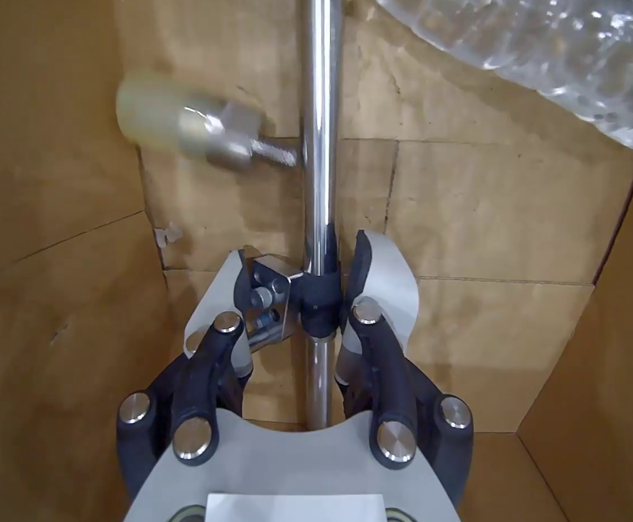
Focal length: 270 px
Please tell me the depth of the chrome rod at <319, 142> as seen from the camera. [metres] Estimated at 0.115 m.
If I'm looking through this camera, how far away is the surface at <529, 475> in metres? It's 0.162 m away.
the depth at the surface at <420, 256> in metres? Looks like 0.150 m.
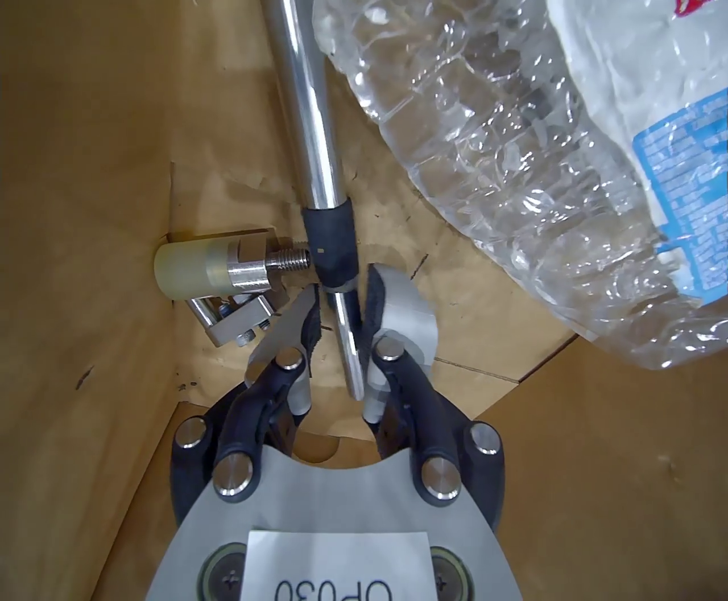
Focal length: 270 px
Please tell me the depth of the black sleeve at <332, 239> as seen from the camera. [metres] Estimated at 0.108 m.
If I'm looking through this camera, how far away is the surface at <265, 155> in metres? It's 0.104 m away.
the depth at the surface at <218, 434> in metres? Looks like 0.075 m.
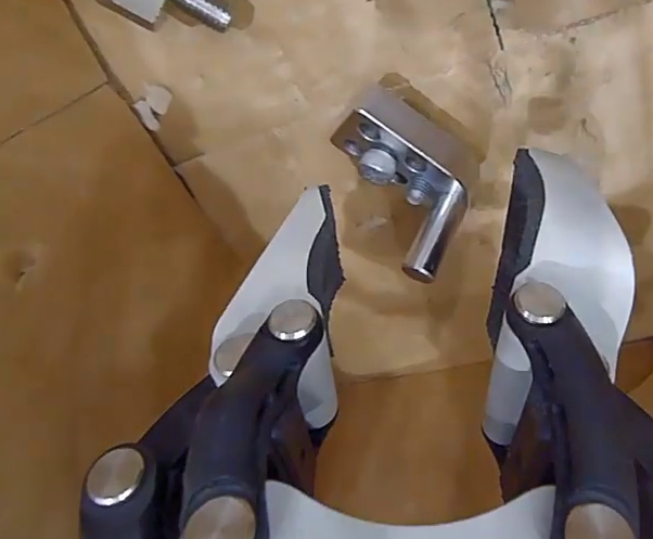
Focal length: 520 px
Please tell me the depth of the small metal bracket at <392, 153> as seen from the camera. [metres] Estimated at 0.133 m.
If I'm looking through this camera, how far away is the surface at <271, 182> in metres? It's 0.170 m away.
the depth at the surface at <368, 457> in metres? Looks like 0.186 m.
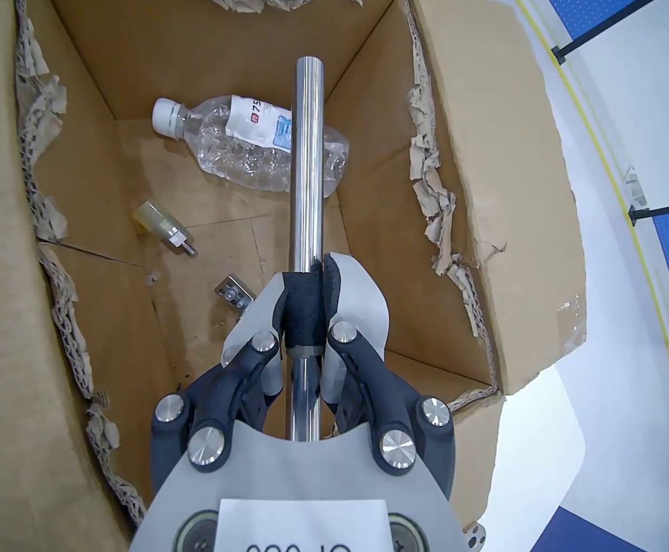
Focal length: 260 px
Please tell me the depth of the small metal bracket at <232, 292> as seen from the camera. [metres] Estimated at 0.251 m.
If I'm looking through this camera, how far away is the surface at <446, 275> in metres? It's 0.202 m away.
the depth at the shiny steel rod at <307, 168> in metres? Looks like 0.124 m.
